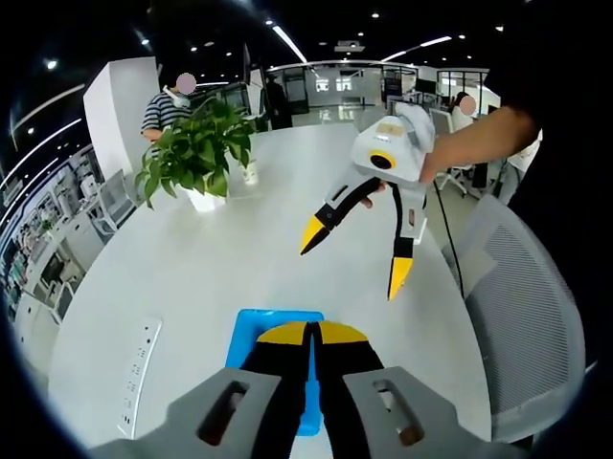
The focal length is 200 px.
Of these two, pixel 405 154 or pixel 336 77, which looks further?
pixel 336 77

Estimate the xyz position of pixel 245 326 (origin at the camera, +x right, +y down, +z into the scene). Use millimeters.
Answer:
(-94, 141, 261)

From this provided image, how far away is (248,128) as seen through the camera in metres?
0.509

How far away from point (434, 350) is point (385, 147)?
0.932 ft

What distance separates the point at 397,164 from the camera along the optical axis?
0.175m

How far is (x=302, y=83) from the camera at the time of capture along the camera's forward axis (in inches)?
185.84

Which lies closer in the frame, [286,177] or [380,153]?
[380,153]

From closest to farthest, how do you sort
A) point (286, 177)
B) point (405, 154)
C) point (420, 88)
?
point (405, 154), point (286, 177), point (420, 88)

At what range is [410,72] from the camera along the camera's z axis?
3.850m

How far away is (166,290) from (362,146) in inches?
18.51

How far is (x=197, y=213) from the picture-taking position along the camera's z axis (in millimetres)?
601

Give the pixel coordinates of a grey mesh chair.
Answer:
(522, 306)

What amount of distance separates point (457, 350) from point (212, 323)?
16.06 inches

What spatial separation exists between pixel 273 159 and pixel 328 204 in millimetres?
758

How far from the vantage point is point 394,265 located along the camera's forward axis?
199mm

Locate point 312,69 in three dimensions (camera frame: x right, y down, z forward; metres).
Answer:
(0.074, -4.564, 4.402)

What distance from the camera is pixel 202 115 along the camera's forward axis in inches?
17.57

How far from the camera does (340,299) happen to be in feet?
1.047
